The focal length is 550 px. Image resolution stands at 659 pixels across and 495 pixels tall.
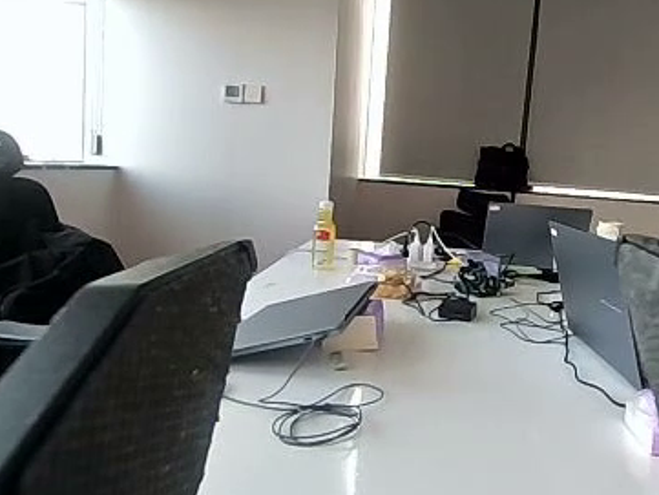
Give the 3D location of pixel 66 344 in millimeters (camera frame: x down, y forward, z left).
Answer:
(10, 67, 28)

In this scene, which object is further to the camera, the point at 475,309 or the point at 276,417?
the point at 475,309

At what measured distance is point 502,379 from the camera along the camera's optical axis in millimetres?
832

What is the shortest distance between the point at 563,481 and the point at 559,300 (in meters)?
0.815

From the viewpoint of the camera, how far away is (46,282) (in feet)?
4.860

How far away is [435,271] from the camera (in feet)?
4.904

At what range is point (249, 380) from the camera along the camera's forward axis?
80.4 cm

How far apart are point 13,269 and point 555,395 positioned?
129.6 cm

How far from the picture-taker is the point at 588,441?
0.646 meters

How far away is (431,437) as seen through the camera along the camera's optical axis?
2.128 ft

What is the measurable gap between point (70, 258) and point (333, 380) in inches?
39.99

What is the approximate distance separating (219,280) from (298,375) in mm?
756

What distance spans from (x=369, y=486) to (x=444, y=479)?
78mm

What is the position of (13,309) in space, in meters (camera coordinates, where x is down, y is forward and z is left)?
(0.136, 1.399, 0.700)

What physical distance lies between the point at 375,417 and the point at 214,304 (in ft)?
2.133

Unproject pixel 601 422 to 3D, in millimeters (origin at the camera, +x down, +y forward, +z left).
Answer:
(231, 695, -356)

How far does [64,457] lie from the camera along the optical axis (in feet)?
0.195

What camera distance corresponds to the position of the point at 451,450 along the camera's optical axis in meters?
0.625

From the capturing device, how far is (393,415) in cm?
70.7
